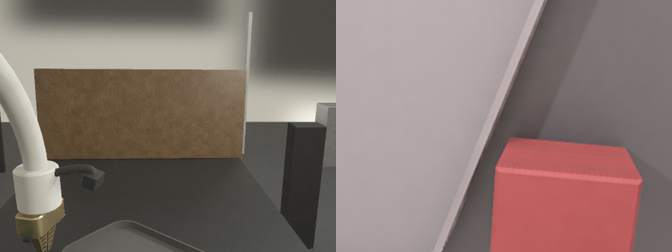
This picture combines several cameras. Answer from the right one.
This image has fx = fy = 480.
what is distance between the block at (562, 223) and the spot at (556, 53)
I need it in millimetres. 77 mm
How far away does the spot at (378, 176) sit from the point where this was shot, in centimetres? Close to 22.5 cm.
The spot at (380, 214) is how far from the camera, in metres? I'd estimate 0.228 m.
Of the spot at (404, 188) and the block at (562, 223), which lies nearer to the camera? That would be the block at (562, 223).
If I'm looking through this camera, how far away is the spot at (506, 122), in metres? Around 0.216 m.
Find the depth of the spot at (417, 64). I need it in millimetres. About 213 mm from the camera.
